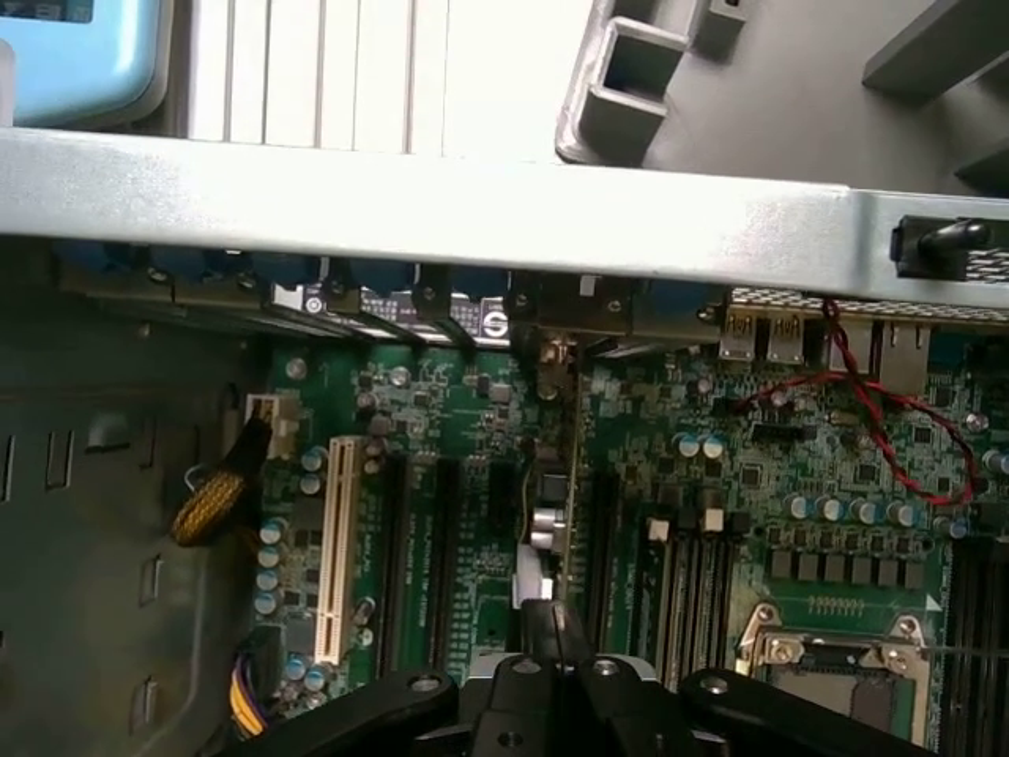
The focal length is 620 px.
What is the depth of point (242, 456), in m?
0.189
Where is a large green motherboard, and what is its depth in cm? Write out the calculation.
Location: (751, 543)
Edge pixels: (266, 522), (952, 554)
Span in pixels = √((952 - 266)² + (554 - 522)²) = 687 px
True span ≈ 27.0 cm
Distance = focal length × true span / span in pixels = 620 × 27.0 / 687 = 24.4 cm
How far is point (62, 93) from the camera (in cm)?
22.9
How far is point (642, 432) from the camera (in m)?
0.246
